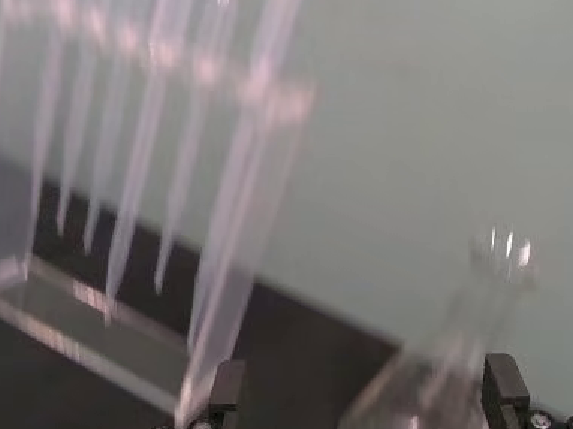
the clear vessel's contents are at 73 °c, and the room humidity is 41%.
Less than 5in from the camera: is that where the spot at pixel (214, 76) is? (Y/N)
=> N
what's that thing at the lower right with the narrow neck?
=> it looks like a clear flask.
How far does the flask seen at (437, 410) lie from the point of view of this shot?
=> approximately 11.4in
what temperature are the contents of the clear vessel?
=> 73 °c
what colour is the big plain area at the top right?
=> it's a pale grey-green.
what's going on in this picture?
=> it's a blurry close-up from a gripper camera showing a clear rack with hanging pointed tubes or pipettes on the left and a clear glass-like vessel at the lower right.
How far apart, point to point, are the flask seen at (437, 410) and the spot at pixel (241, 15)?
=> approximately 20.9in
